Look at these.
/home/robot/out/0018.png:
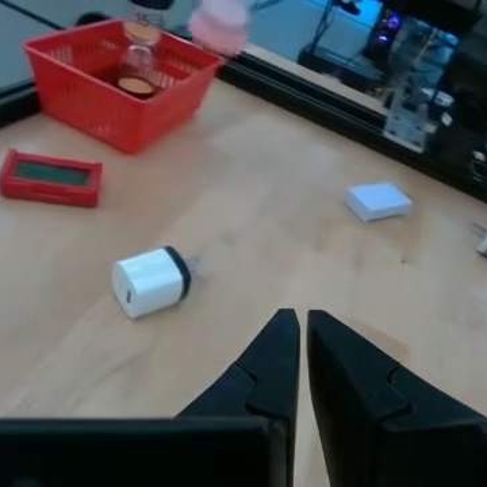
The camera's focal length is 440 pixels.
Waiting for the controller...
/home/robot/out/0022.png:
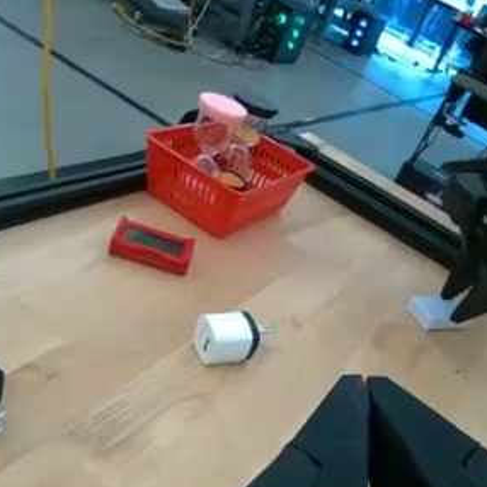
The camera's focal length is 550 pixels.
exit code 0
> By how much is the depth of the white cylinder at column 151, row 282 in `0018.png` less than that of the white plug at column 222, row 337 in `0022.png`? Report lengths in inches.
4.8
